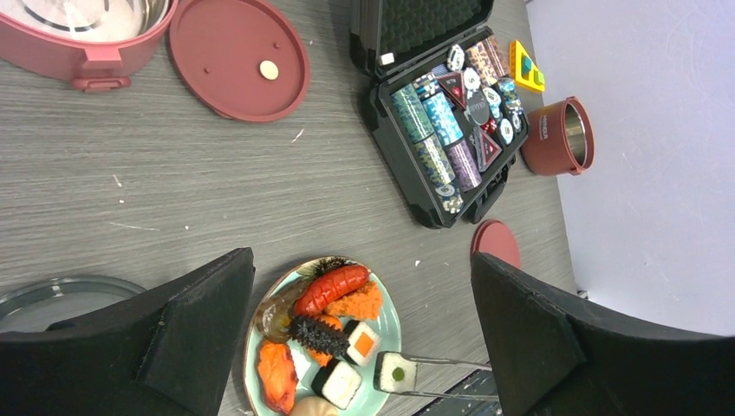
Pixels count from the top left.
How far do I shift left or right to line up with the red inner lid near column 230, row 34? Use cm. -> 14.0 centimetres left
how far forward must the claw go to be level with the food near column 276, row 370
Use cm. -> 2.7 centimetres
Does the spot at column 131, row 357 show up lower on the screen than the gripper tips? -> yes
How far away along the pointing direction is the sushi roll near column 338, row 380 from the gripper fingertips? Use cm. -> 3.1 centimetres
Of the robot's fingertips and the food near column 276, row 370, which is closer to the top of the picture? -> the robot's fingertips
